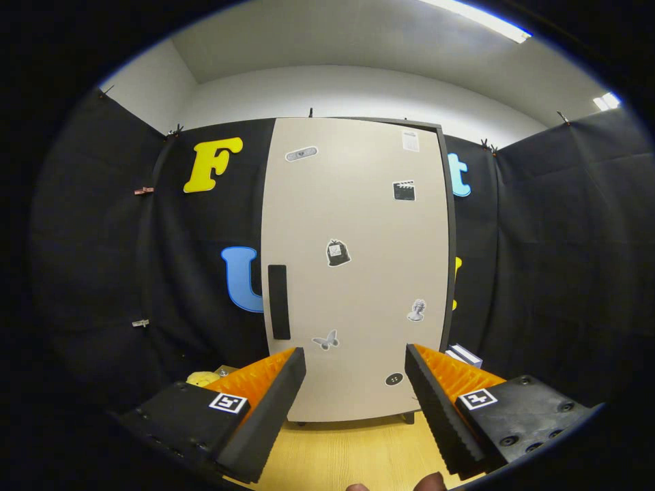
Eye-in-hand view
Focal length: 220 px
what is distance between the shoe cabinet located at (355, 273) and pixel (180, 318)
89.6 centimeters
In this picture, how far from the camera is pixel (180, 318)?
79.6 centimeters
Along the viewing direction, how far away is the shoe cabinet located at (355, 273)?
35.9 centimeters
